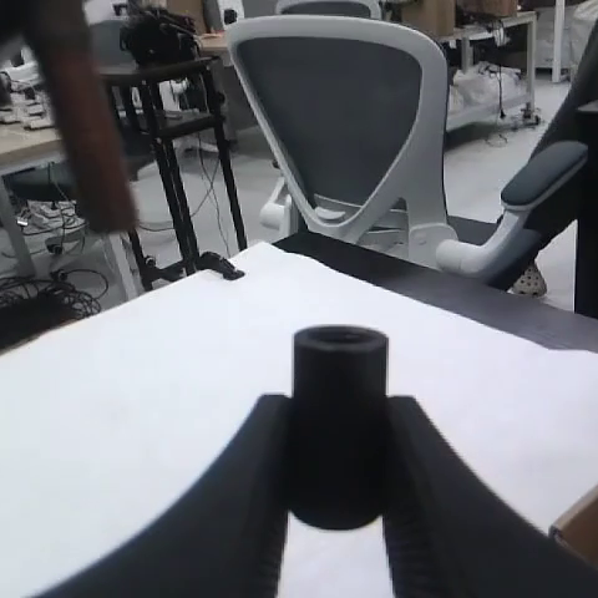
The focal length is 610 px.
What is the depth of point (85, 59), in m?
0.095
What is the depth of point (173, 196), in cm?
214.2
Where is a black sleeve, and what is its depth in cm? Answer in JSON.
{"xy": [339, 361], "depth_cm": 10.4}
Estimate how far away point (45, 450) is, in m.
0.480
